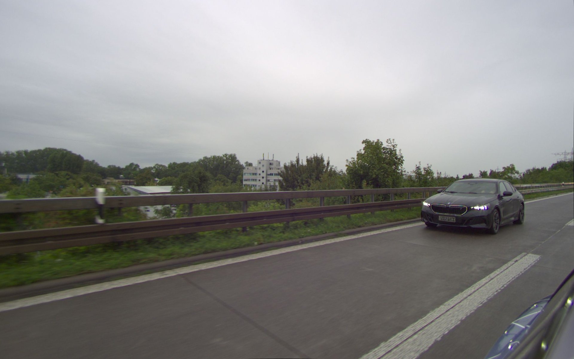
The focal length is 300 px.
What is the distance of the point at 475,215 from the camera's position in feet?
26.5

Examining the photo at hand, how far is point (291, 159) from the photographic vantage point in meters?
25.7

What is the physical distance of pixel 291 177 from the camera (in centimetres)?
2347

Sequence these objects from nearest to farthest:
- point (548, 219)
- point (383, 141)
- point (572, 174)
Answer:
point (548, 219) < point (383, 141) < point (572, 174)

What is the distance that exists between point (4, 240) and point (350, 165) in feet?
54.5

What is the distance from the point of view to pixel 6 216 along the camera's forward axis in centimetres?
433

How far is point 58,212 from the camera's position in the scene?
15.4 feet

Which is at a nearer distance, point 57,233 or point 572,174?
point 57,233

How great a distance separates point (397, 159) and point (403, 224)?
10539mm

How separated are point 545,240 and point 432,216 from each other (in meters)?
2.55

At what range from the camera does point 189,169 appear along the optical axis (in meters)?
24.8

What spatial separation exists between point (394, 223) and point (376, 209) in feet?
2.29

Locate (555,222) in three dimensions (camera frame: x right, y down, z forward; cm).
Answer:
(918, 151, 1001)

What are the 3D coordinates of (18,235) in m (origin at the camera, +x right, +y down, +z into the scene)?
(-3.69, 0.80, 4.14)

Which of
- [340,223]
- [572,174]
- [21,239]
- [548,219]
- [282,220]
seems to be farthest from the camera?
[572,174]

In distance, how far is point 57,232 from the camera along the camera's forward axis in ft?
14.4

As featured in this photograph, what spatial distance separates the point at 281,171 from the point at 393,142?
30.4ft

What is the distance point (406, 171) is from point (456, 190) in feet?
36.1

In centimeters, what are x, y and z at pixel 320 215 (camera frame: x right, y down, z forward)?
(100, 103, 807)

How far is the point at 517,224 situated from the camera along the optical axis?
9.51 meters

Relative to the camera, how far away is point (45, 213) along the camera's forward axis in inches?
188

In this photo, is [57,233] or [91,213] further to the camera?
[91,213]

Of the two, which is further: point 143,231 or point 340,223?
point 143,231
